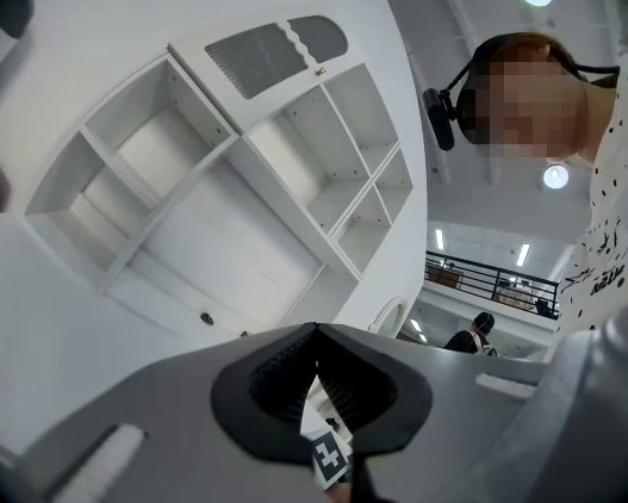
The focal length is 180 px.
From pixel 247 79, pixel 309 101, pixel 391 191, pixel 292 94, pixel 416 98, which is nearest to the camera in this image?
pixel 247 79

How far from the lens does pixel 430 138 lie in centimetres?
343.2

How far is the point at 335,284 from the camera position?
826 millimetres

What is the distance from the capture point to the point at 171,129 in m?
0.400

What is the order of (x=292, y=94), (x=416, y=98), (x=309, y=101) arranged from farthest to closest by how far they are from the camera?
1. (x=416, y=98)
2. (x=309, y=101)
3. (x=292, y=94)

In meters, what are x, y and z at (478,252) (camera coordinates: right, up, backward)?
(4.450, -0.104, -3.839)

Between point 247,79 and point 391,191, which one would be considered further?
point 391,191

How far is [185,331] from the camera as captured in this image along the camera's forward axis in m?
0.433

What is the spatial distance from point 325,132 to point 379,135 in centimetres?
35.1

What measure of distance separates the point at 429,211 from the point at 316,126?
5.372m

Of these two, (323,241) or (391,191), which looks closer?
(323,241)

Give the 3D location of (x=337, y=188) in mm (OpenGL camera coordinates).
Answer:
(103, 269, -737)

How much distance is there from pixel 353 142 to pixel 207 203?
556 millimetres

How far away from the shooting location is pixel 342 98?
2.248 feet

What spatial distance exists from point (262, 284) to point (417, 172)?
62.32 inches

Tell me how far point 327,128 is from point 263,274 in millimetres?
640

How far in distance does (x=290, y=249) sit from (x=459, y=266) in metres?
4.527

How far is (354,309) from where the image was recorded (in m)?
1.231

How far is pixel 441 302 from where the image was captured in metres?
3.338

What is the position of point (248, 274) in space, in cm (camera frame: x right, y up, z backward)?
(-27.0, -9.8, -71.7)

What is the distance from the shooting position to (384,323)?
1.698m

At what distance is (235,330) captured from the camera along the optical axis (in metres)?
0.711

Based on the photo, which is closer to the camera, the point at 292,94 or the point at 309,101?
the point at 292,94
